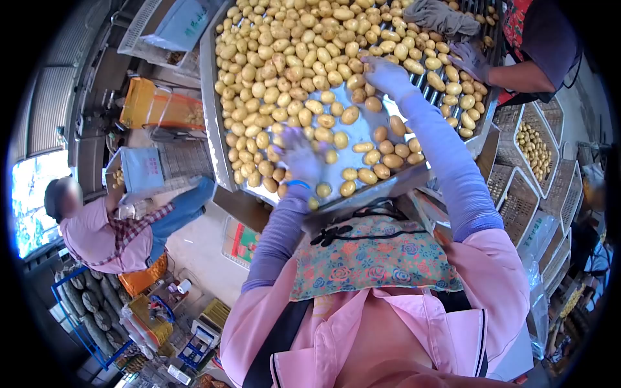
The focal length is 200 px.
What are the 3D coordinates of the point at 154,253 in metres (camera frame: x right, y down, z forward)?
(-0.921, 0.338, 0.798)

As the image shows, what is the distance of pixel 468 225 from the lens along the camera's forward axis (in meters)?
0.225

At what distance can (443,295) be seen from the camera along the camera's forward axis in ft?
0.565

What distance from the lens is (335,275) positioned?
0.243m

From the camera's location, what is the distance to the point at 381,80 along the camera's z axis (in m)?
0.348

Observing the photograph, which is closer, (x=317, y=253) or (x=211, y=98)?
(x=317, y=253)

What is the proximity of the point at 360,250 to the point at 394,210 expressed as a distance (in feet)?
0.765

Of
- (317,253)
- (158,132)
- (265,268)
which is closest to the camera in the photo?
(317,253)

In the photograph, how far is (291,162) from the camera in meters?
0.513

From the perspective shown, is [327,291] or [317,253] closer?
[327,291]

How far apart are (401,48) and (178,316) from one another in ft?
11.526

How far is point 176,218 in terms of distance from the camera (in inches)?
43.25

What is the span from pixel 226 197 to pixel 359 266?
76.7 cm

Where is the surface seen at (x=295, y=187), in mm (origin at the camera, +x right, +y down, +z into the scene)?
(-51, -14, 471)

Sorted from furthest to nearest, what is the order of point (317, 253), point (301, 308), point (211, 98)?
point (211, 98)
point (317, 253)
point (301, 308)

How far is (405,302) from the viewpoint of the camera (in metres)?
0.176

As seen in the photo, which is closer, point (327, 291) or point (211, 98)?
point (327, 291)

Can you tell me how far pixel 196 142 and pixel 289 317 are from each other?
1564 millimetres

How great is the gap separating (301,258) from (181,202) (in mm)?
1234

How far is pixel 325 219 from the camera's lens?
54.6cm

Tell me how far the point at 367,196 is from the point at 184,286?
7.953 ft

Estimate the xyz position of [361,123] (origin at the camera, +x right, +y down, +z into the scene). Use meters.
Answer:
(0.122, -0.196, 0.518)

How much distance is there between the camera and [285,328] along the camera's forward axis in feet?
0.636
